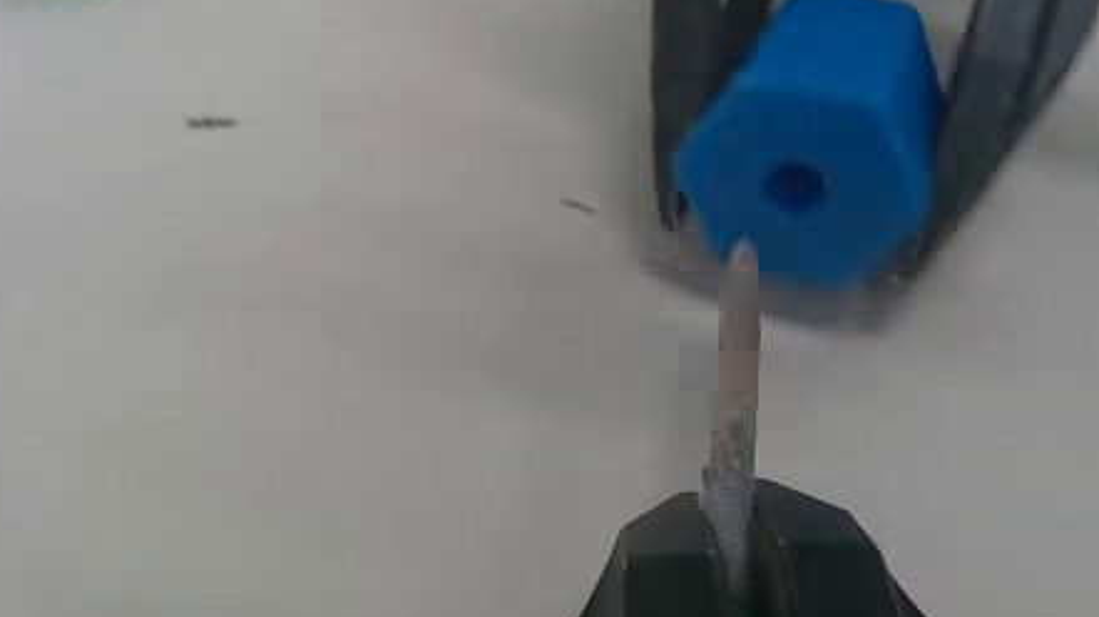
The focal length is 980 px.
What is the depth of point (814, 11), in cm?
13.3
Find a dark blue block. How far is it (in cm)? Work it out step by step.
Pixel: (809, 128)
Edge pixels: (736, 75), (929, 212)
Span in the image = √((929 − 736)² + (212 − 75)²) = 237 px
Real span ≈ 3.1 cm
Distance = focal length × real span ÷ span in the image = 980 × 3.1 ÷ 237 = 12.8 cm
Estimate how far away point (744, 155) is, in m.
0.130
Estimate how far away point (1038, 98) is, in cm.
12.5
